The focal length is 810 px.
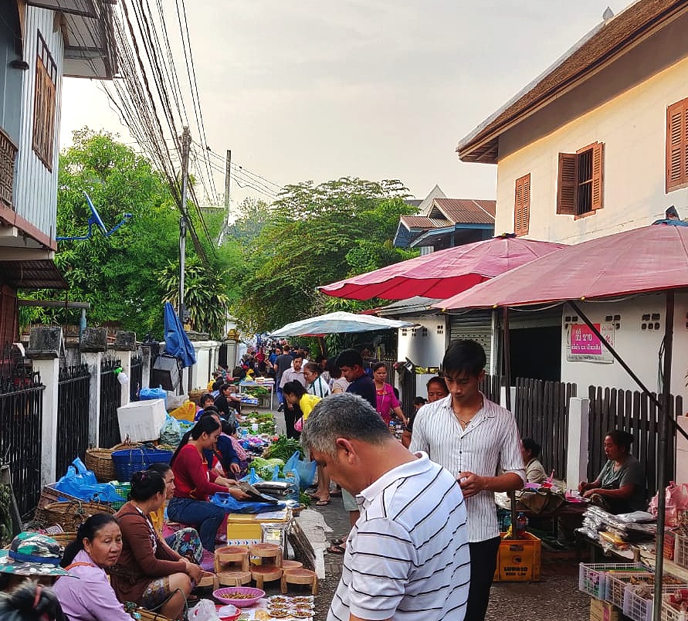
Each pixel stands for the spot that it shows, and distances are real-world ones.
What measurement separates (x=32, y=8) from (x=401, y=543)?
11889mm

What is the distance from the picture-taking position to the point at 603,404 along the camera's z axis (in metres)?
10.9

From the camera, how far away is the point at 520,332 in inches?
710

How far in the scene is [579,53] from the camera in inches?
513

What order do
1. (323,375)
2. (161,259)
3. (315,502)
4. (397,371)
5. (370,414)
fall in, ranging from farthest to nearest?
(161,259) → (397,371) → (323,375) → (315,502) → (370,414)

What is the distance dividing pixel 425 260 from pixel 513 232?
9535mm

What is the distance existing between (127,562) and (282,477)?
629cm

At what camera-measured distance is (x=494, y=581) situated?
292 inches

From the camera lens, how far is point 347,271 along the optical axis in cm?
2987

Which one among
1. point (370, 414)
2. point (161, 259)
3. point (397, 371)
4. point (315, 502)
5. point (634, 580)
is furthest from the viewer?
point (161, 259)

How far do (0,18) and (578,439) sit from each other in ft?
32.9

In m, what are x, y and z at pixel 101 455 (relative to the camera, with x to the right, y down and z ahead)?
(-3.16, 1.88, 10.41)

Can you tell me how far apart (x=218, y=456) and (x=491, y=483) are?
600 centimetres

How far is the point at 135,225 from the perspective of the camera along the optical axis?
2975cm

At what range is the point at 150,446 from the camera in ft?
38.5

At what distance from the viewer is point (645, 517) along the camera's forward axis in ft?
22.3

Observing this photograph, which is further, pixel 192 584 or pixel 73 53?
pixel 73 53

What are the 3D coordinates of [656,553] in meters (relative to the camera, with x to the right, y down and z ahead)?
(1.88, 1.46, 4.95)

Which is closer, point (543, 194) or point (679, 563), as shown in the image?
point (679, 563)

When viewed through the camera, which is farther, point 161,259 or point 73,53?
point 161,259

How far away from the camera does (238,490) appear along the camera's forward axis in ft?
27.8

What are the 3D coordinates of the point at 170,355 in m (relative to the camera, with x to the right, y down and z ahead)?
(-3.81, 0.99, 17.58)

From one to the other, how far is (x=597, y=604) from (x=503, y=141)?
45.2 ft
